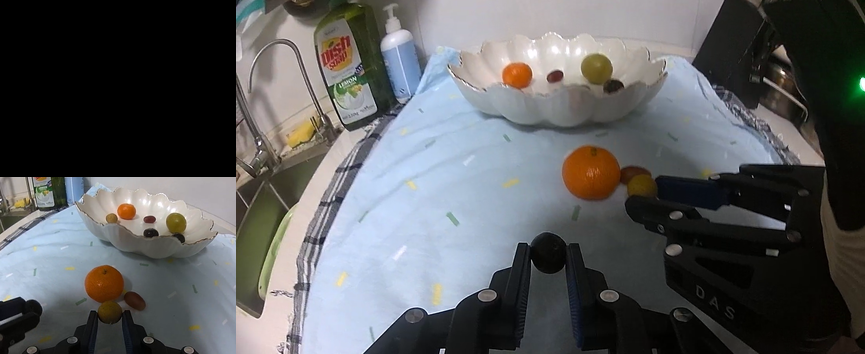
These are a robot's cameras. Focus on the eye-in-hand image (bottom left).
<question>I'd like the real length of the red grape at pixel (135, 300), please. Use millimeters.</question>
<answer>about 29 mm</answer>
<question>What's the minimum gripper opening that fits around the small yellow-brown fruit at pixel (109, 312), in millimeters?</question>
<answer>about 22 mm</answer>
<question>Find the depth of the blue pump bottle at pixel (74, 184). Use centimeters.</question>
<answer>about 33.3 cm</answer>
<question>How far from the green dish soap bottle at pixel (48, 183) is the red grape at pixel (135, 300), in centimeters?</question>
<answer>about 41.4 cm</answer>
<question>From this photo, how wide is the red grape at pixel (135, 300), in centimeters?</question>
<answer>about 1.7 cm</answer>
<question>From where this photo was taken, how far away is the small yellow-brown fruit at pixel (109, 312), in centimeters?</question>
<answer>about 11.6 cm</answer>
